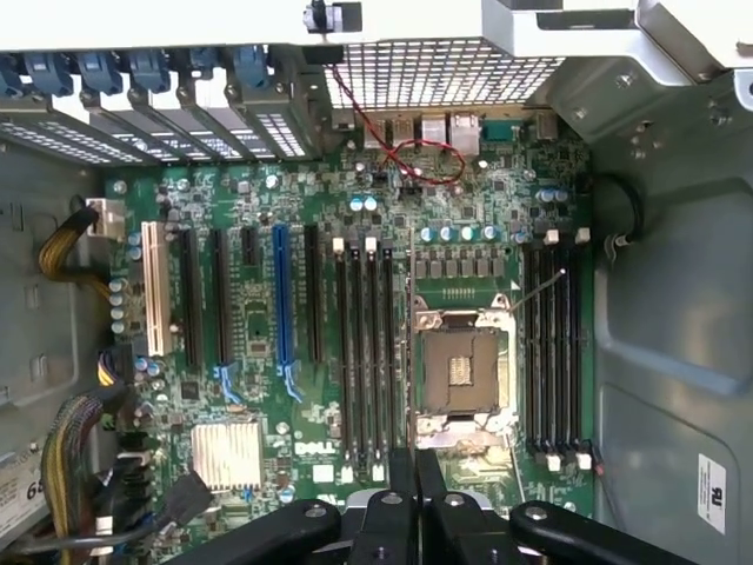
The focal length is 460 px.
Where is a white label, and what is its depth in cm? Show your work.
Pixel: (712, 476)
Opposite edges: (711, 460), (711, 524)
Apparent size = 524 - 460 = 64 px
Actual size ≈ 2.9 cm
Depth = focal length × actual size / apparent size = 460 × 2.9 / 64 = 20.8 cm
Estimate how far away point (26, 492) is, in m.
0.241
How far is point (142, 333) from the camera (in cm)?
30.9
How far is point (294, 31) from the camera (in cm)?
15.4
